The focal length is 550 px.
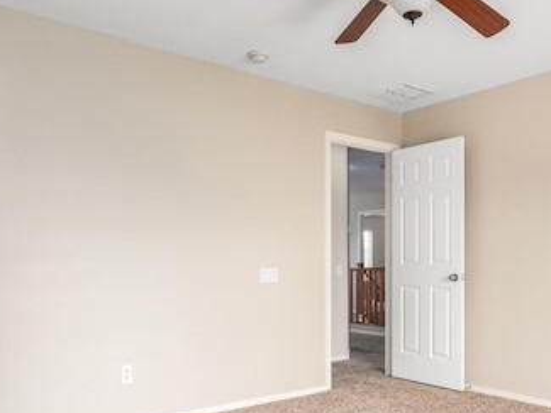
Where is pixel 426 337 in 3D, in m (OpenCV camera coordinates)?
(1.30, 1.13, 4.60)

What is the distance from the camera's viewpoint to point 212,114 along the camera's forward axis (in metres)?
4.06

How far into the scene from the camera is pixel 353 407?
388 centimetres

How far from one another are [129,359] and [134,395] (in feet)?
0.77

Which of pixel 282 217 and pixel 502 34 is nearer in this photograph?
pixel 502 34

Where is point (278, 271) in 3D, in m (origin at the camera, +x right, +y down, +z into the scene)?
(0.03, 0.51, 4.29)

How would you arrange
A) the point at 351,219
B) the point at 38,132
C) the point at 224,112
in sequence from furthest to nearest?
the point at 351,219, the point at 224,112, the point at 38,132

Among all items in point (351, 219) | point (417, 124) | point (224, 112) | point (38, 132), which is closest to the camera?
point (38, 132)

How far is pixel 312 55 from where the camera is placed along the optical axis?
12.7 ft

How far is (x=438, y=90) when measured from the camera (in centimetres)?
451

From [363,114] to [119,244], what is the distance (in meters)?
2.49

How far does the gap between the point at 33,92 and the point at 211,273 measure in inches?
61.4

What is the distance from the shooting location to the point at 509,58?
12.4 feet

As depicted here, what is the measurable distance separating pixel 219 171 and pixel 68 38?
1.24m

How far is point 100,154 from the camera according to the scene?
3.56 m

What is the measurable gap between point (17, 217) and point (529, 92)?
3612 millimetres

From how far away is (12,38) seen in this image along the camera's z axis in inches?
132

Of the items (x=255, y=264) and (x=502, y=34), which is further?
(x=255, y=264)

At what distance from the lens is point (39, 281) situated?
10.8ft

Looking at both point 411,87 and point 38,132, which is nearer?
point 38,132

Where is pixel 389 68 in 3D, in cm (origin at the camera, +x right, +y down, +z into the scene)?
(83, -99, 406)

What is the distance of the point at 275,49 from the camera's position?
12.5 ft

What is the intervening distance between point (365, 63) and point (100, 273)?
2.28 meters
